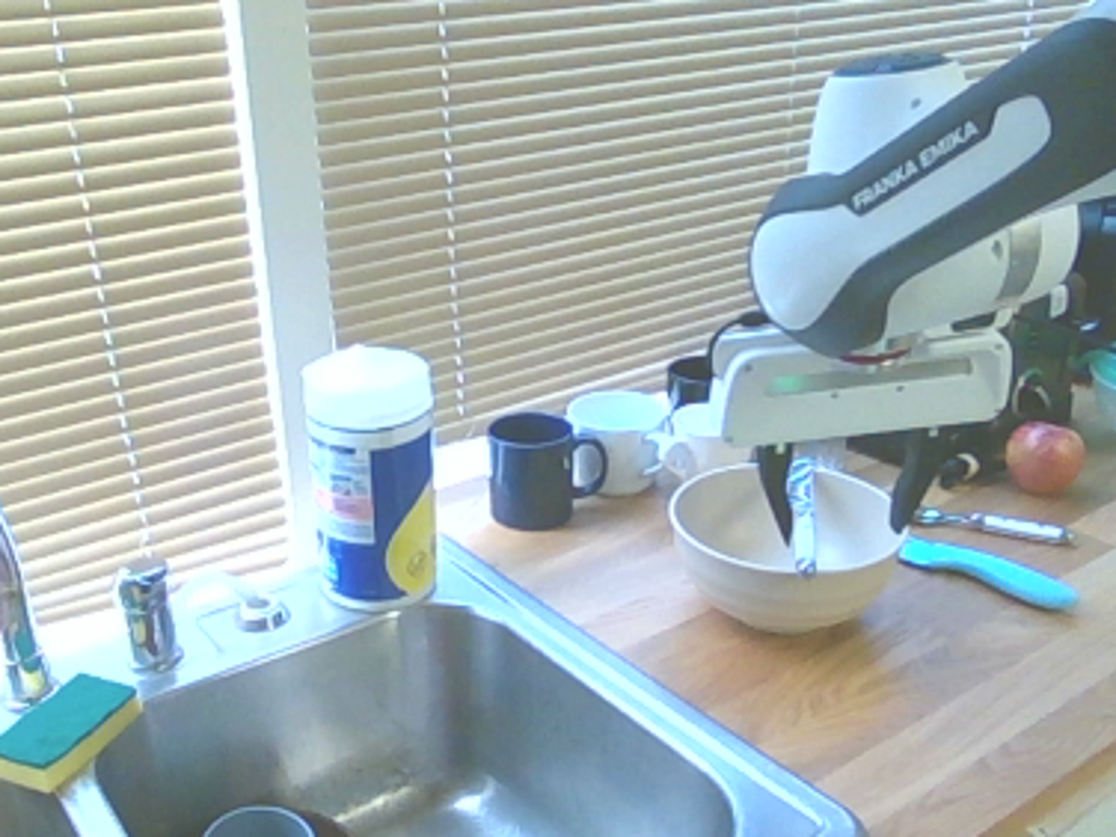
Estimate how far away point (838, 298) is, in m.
0.604
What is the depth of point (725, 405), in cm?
80.2
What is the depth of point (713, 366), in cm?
80.3
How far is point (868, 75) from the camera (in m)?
0.681
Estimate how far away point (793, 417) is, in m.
0.808
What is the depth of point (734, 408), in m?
0.803
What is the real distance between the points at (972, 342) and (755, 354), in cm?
13.9
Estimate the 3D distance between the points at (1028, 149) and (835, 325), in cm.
14.6
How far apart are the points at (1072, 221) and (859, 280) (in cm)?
13.9
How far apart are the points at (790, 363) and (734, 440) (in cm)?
6.7
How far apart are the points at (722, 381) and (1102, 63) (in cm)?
36.2
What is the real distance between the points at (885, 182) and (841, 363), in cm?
24.0
